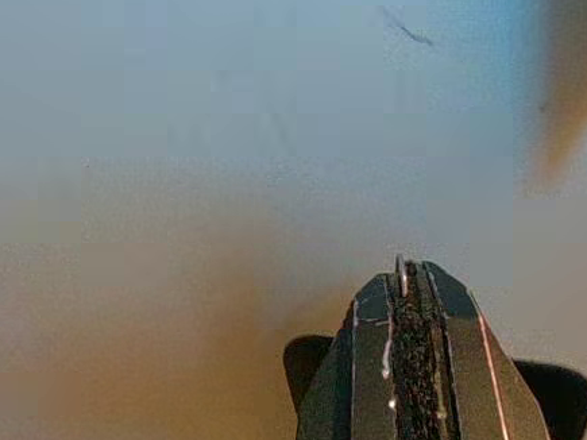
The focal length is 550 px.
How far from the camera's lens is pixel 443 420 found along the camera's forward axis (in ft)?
0.222

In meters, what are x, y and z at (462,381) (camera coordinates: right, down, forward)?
(0.022, 0.021, 0.070)

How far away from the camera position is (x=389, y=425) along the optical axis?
0.225ft

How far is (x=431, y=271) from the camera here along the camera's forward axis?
0.308 ft

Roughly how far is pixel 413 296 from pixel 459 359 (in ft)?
0.057

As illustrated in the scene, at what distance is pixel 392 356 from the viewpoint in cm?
7.7

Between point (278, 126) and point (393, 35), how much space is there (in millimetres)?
30

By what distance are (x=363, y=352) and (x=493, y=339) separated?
0.018 m

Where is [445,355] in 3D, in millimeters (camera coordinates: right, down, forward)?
(21, 19, 75)

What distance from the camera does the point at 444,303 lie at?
0.084m

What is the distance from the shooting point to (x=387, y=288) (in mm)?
93

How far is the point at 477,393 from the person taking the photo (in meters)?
0.069

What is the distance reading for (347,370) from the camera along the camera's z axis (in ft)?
0.250

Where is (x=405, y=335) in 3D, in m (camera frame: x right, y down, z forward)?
(0.017, 0.017, 0.081)

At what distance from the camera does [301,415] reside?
0.075 m
